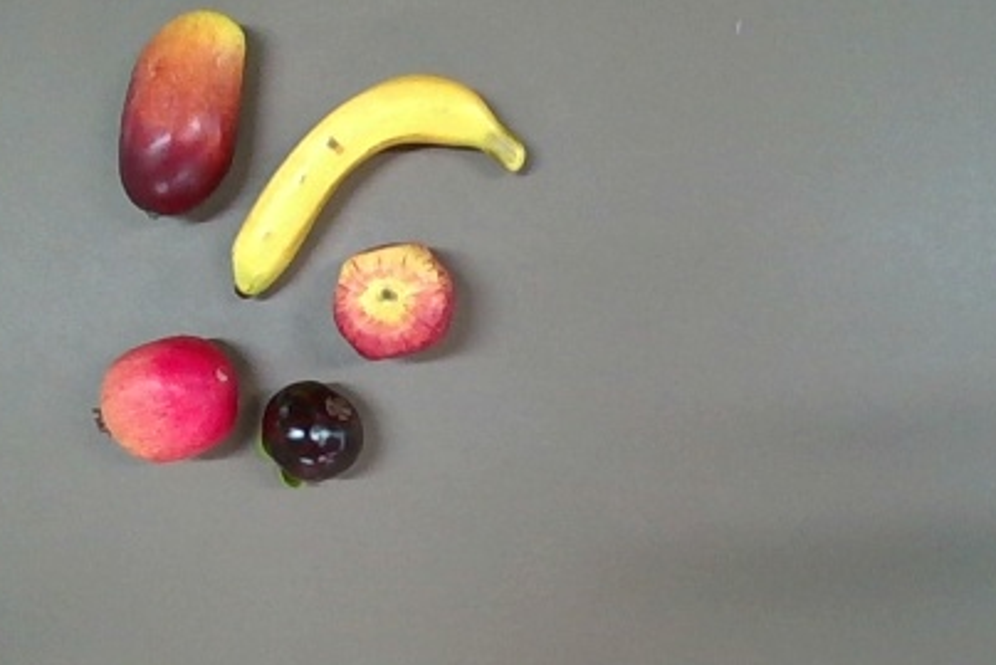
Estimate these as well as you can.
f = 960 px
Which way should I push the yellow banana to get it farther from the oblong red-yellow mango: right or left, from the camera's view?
right

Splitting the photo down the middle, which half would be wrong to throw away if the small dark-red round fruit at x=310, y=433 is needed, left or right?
left

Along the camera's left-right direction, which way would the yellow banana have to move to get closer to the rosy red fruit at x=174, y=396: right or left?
left

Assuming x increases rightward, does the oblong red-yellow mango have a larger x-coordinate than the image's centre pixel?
no

